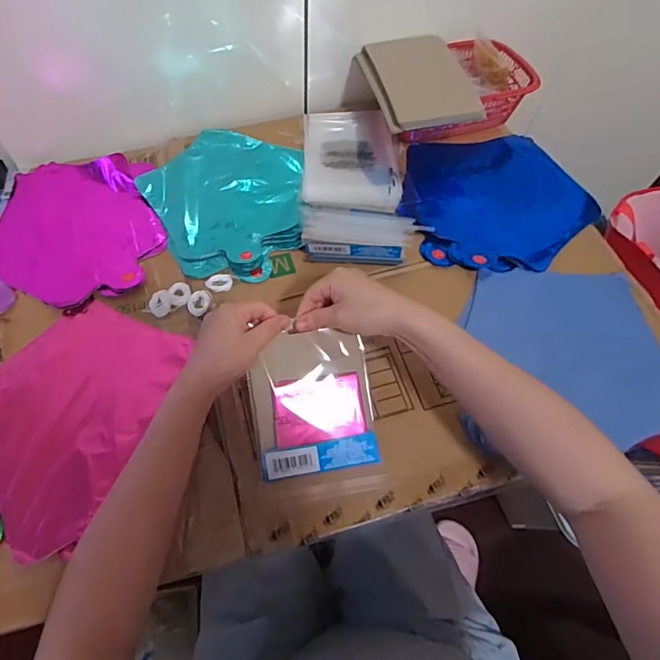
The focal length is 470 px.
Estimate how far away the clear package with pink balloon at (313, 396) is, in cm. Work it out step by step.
Edge pixels: (300, 332), (321, 472)
Actual span ≈ 14.2 cm
Apparent span = √((321 - 300)² + (472 - 332)²) = 142 px
Depth = focal length × actual span / apparent span = 470 × 14.2 / 142 = 47.0 cm
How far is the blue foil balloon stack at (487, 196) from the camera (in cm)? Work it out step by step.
Edge pixels: (398, 210), (601, 210)
Actual span ≈ 27.7 cm
Apparent span = 601 - 398 = 203 px
Depth = focal length × actual span / apparent span = 470 × 27.7 / 203 = 64.1 cm
